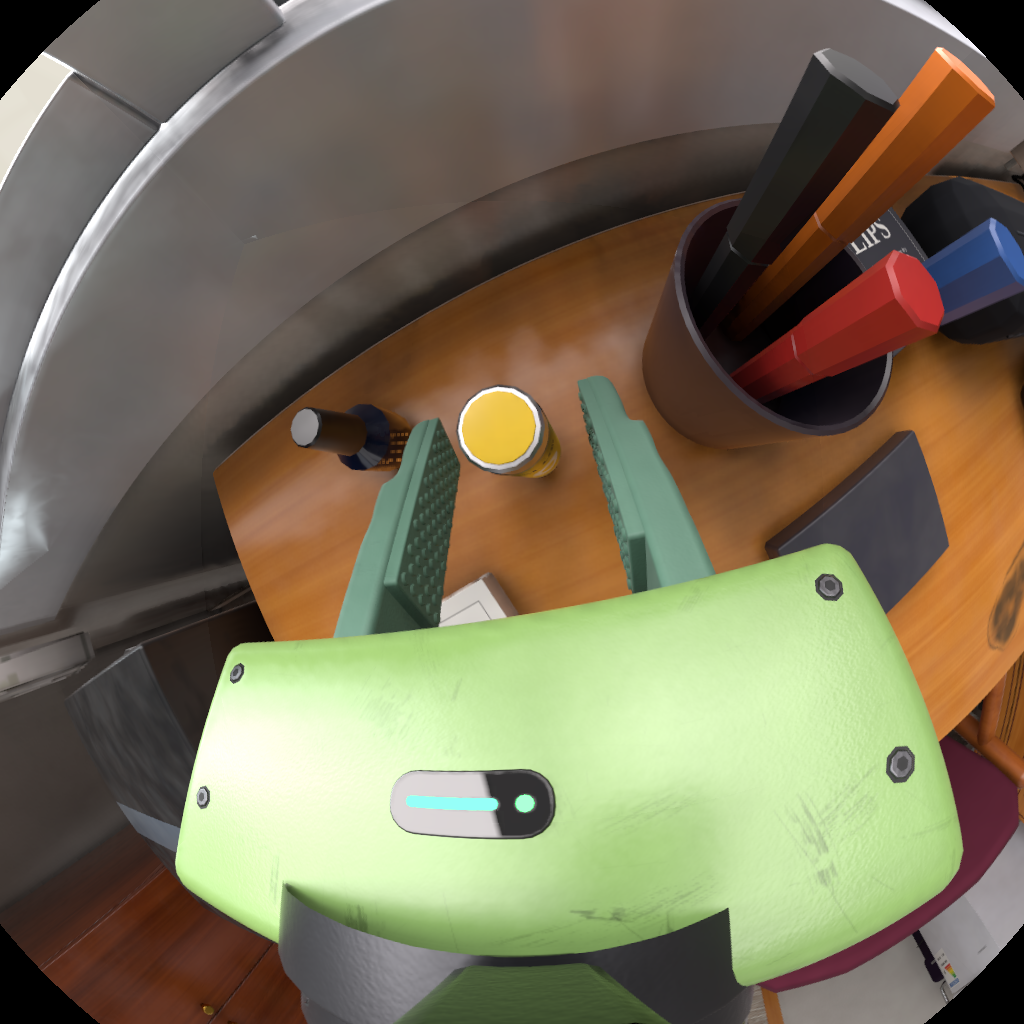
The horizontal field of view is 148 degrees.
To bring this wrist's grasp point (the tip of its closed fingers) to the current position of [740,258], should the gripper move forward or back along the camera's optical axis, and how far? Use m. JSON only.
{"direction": "back", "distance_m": 0.067}

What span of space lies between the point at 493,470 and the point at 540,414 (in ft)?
0.063

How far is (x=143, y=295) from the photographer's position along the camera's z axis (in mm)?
85

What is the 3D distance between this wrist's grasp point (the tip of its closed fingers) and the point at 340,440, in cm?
7.0

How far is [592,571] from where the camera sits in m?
0.190

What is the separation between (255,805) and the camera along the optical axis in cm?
3.7

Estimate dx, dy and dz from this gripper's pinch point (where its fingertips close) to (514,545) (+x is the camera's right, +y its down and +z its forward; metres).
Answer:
(0.000, 0.054, 0.054)

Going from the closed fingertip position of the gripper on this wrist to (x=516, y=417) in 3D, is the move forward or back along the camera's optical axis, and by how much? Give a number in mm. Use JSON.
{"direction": "back", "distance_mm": 42}

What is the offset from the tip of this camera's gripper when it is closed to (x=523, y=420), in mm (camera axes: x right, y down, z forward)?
(2, 14, -42)

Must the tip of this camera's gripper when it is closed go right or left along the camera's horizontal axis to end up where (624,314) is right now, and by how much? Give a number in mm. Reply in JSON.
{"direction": "right", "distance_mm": 56}

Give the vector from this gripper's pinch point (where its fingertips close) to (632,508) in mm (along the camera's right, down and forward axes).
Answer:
(23, 36, -65)

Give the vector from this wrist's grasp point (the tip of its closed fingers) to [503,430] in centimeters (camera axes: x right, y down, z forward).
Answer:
(-0.3, 1.6, -4.1)

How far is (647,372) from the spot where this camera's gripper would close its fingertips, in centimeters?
7.0

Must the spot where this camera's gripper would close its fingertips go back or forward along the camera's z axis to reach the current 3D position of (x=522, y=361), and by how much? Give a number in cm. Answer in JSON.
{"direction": "forward", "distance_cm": 4.6}

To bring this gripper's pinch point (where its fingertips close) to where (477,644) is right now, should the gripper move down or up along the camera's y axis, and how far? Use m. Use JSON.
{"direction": "down", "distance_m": 0.054}

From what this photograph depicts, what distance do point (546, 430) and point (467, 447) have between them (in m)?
0.022

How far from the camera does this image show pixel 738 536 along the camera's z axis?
17.6 cm

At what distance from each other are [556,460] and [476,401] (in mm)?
69

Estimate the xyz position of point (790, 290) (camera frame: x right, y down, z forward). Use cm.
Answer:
(10.1, -8.1, 10.3)

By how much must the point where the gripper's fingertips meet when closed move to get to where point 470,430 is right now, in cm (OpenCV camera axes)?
(-1.2, 1.6, -3.9)
